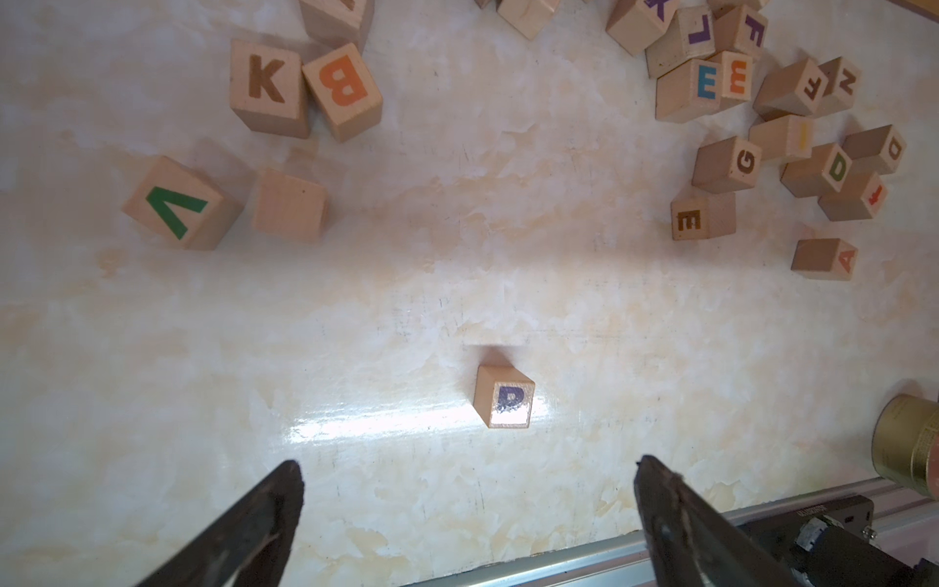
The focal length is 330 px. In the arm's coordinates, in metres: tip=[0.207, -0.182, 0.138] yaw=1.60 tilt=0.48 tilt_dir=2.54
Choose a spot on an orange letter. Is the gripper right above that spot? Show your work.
Orange letter: at (344, 99)
Where the gripper would land: (406, 354)
Offset right in the image ≈ -0.033 m
Offset up in the image ≈ 0.133 m
Image right, in the arm's axes = (cos(yaw), sin(yaw)) = (cos(1.60), sin(1.60)) = (-0.029, 1.000)
Image up, in the arm's axes = (-sin(yaw), cos(yaw)) = (-1.000, -0.029)
Move = offset right × image right + offset up × image up = -0.033 × (-0.029, 1.000) + 0.133 × (-1.000, -0.029) = (-0.132, -0.037) m
Goal = tip + move = (0.207, -0.182) + (-0.132, -0.037) = (0.075, -0.219) m
Distance to move = √((-0.132)² + (-0.037)²) = 0.137 m
Lined up (within 0.02 m)? 0.137 ≥ 0.02, so no
